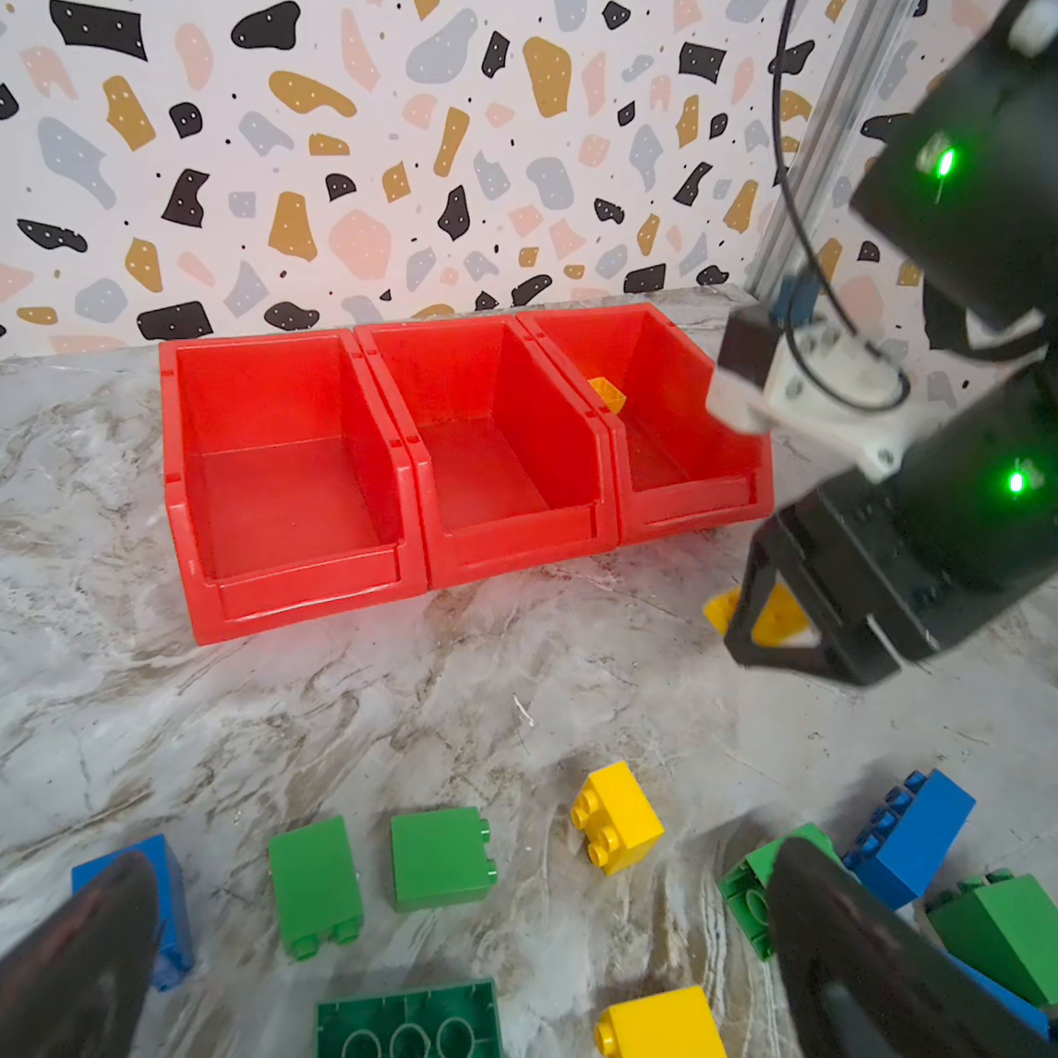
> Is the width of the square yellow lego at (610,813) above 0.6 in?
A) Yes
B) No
A
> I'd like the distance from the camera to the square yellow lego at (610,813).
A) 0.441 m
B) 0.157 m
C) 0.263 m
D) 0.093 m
C
